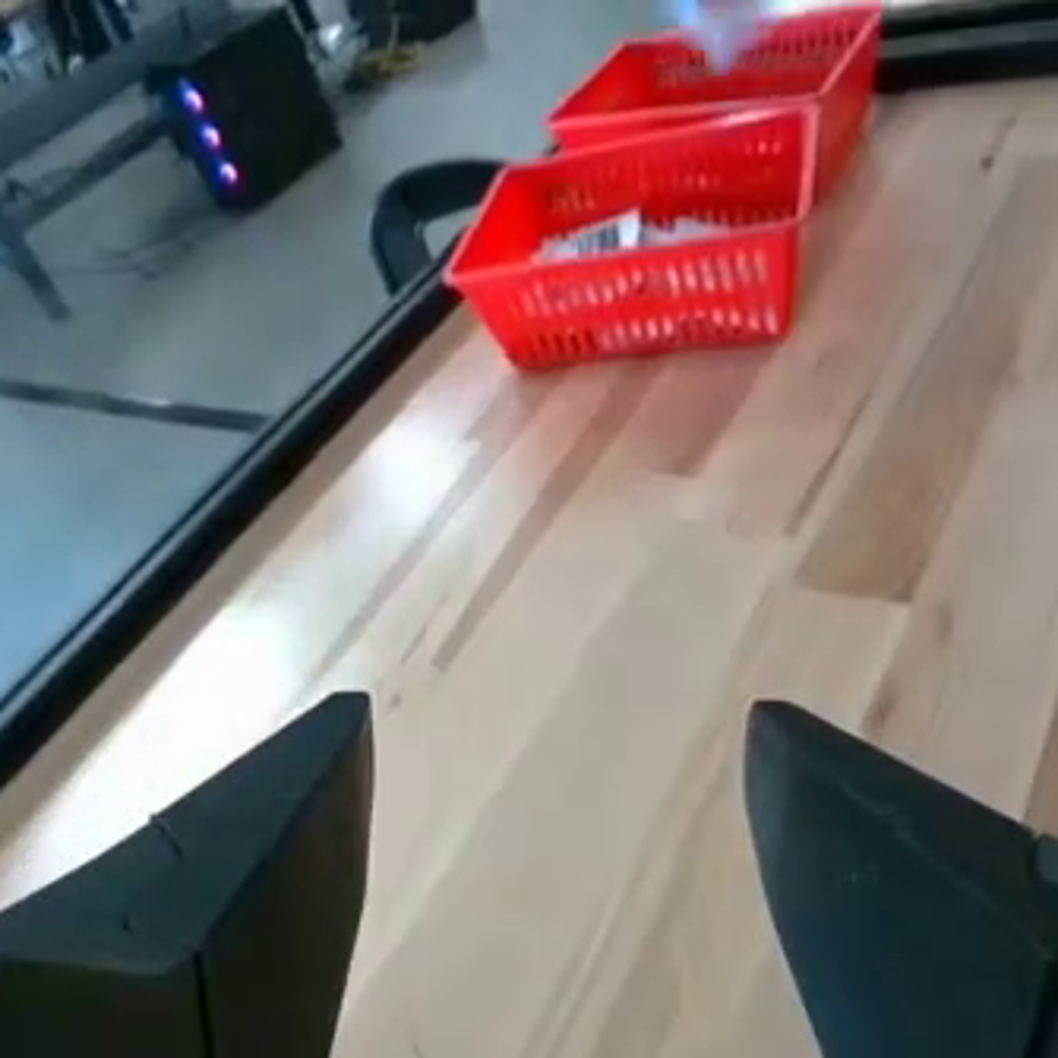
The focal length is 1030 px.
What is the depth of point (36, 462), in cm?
256.3
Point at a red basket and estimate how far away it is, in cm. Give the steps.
Position in the image: (699, 295)
Opposite edges: (454, 264), (802, 221)
Apparent size = √((802 − 454)² + (264 − 221)²) = 351 px
Physical size ≈ 15.0 cm
Distance from the camera = focal length × physical size / apparent size = 1030 × 15.0 / 351 = 44.0 cm
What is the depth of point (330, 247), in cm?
300.9
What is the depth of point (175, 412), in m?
2.518
